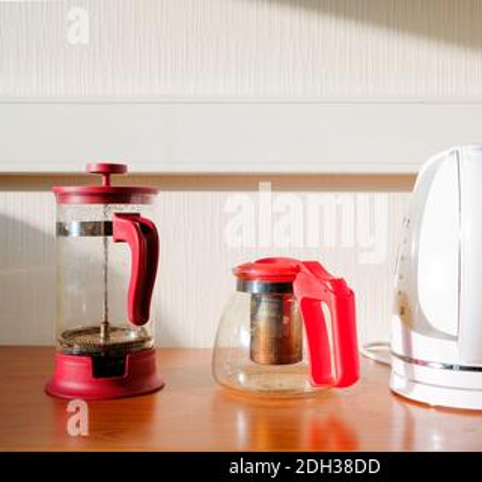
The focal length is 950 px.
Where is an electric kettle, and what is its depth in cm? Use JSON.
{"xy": [475, 286], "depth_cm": 86.9}
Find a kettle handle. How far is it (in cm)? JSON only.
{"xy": [479, 256], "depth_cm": 87.4}
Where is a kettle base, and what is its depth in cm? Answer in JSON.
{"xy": [475, 396], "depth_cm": 90.8}
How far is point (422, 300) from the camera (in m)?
0.931
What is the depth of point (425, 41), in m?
1.214
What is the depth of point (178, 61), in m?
1.221
